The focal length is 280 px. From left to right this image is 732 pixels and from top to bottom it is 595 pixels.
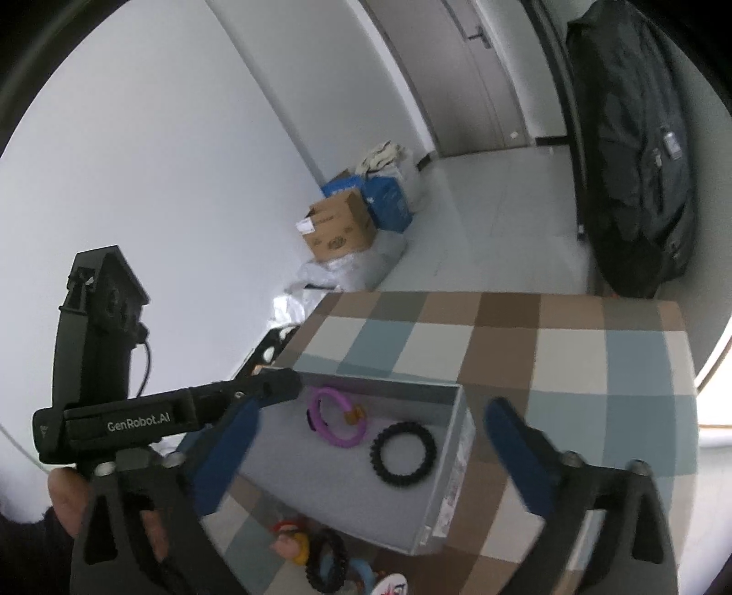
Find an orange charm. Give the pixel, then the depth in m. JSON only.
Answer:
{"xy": [355, 414], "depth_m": 0.203}

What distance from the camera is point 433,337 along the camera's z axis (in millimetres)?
266

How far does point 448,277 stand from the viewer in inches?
38.69

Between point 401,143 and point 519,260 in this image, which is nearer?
point 519,260

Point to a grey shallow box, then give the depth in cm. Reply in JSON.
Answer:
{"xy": [451, 462], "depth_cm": 13.1}

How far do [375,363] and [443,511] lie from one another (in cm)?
16.5

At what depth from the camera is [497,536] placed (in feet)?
0.395

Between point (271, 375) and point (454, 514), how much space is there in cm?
14.3

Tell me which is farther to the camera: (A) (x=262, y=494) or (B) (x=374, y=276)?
(B) (x=374, y=276)

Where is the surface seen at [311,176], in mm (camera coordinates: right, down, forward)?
(-294, -669, 1197)

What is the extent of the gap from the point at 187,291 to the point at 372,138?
1.431m

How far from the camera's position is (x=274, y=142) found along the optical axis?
101.0cm

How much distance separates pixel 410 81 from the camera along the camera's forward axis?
5.476 ft

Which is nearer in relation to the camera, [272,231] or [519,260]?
[519,260]

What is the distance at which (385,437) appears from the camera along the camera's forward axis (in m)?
0.203

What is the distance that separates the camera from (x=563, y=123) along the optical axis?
53.38 inches

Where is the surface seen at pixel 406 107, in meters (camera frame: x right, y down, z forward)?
(0.272, -1.727, 1.838)

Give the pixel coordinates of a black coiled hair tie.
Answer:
(404,454)

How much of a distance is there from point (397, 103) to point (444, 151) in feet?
1.940

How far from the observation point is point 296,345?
345 mm
